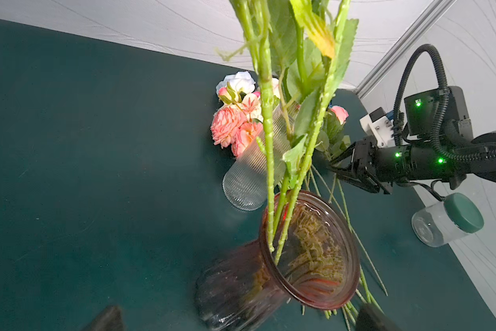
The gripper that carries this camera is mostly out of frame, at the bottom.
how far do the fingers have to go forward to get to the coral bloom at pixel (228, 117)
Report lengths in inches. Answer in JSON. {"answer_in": 15.9}
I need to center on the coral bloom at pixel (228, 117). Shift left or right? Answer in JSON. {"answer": "left"}
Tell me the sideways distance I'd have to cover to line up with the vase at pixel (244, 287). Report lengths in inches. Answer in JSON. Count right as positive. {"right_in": 0.2}
